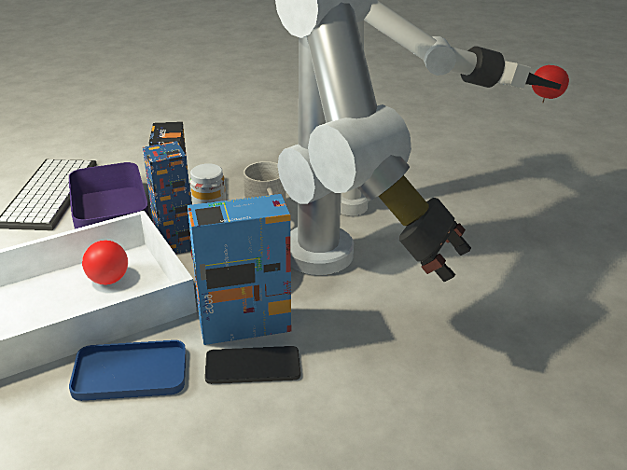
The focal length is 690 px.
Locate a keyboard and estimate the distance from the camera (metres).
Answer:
(42, 197), 1.517 metres

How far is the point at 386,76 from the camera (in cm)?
219.4

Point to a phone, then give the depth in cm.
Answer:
(252, 365), 110.0 cm

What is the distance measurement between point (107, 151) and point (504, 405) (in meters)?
1.17

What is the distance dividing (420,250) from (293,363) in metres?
0.28

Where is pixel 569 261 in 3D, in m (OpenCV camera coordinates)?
(0.497, 0.052, 1.365)

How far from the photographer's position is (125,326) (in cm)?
115.3

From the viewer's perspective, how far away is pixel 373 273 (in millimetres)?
1323

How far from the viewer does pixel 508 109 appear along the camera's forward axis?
6.499 feet

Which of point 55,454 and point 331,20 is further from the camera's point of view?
point 331,20

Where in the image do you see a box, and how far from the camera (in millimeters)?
(242,267), 1080 millimeters

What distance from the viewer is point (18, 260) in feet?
4.14

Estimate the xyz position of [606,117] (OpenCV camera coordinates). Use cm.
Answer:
(80.2, -32.2, 193.5)

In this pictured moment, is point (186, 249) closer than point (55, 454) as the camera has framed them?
No

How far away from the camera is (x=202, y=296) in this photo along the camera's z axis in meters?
1.09

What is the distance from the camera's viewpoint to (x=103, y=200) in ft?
5.03

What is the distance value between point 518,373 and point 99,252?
29.39 inches

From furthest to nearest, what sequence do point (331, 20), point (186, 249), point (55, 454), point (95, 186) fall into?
point (95, 186)
point (186, 249)
point (331, 20)
point (55, 454)

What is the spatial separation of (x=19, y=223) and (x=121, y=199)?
227 mm

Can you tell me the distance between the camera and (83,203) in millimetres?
1522
